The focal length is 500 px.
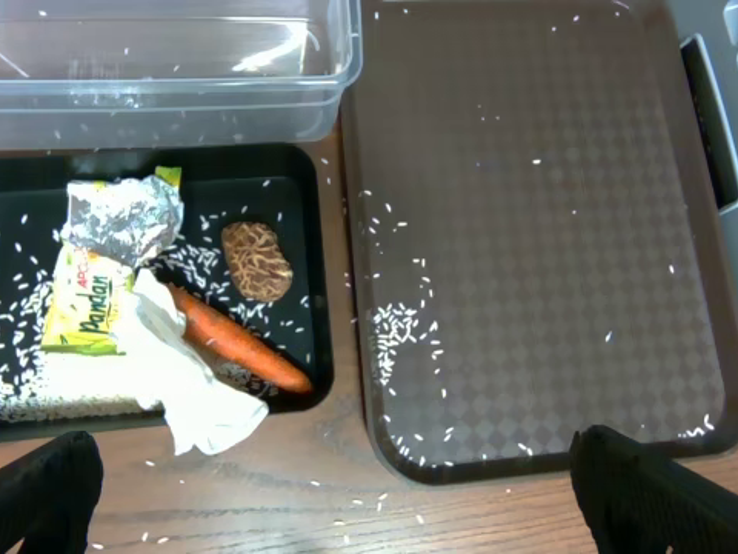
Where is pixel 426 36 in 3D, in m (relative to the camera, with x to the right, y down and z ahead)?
(0.049, -0.206, 0.429)

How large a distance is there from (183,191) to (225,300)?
0.091 meters

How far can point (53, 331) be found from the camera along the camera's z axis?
316 mm

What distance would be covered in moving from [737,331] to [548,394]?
162 millimetres

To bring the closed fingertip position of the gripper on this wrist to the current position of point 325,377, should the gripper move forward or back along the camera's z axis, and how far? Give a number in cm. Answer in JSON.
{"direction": "forward", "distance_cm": 25.1}

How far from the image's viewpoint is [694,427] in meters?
0.395

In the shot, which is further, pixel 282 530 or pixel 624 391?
pixel 624 391

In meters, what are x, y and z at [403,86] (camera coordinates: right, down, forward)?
(0.028, -0.158, 0.417)

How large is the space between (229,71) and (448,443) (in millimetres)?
336

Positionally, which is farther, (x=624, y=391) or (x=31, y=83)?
(x=624, y=391)

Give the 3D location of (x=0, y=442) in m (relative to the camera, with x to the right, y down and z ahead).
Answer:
(-0.244, 0.110, 0.312)

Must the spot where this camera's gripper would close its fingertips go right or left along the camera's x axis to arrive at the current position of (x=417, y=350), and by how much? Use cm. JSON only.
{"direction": "right", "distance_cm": 4.2}

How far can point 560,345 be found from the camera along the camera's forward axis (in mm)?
392

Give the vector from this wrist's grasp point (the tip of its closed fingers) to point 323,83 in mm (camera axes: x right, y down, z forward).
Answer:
(-21, -152, 209)

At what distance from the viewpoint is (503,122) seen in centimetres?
42.3

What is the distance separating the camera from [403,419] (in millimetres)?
364

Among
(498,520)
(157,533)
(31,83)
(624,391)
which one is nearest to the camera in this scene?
(31,83)

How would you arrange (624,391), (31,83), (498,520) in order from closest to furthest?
1. (31,83)
2. (498,520)
3. (624,391)

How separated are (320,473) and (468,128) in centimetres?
29.3

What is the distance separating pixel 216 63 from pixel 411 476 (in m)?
0.353

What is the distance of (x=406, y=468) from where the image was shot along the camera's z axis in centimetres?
35.7

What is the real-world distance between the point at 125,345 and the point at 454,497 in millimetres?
248

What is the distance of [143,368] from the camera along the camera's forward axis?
0.285m

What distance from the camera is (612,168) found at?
16.86 inches

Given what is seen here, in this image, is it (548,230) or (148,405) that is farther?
(548,230)

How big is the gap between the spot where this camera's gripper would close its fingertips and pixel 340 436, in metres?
0.276

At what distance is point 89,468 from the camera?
0.089 m
